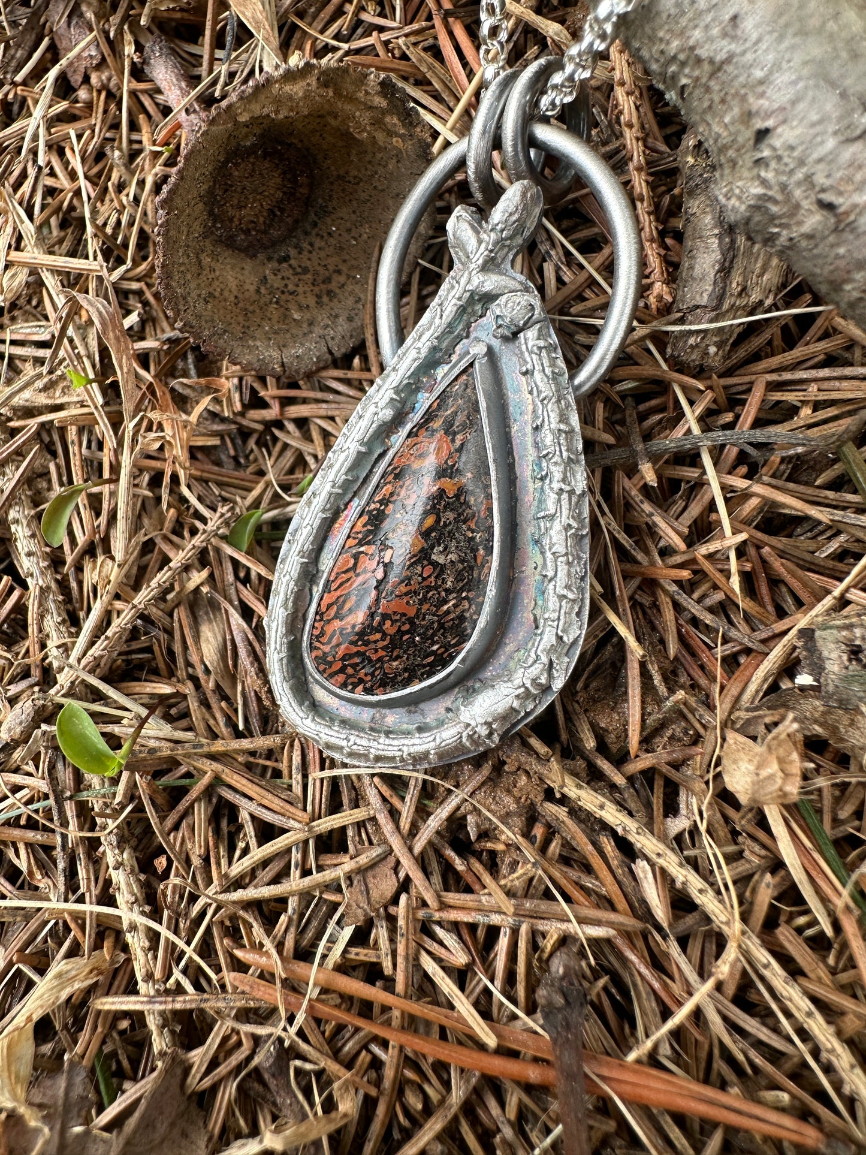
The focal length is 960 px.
the silver pendant @ (446, 508) distance from viewpoint: 7.7 centimeters
est. distance the orange and black stone @ (412, 558) to the brown mushroom cap @ (286, 214): 3.5 centimeters
the brown mushroom cap @ (286, 214) range from camera: 8.7 centimeters
camera-to-silver bezel setting @ (538, 514) distance: 7.6 centimeters
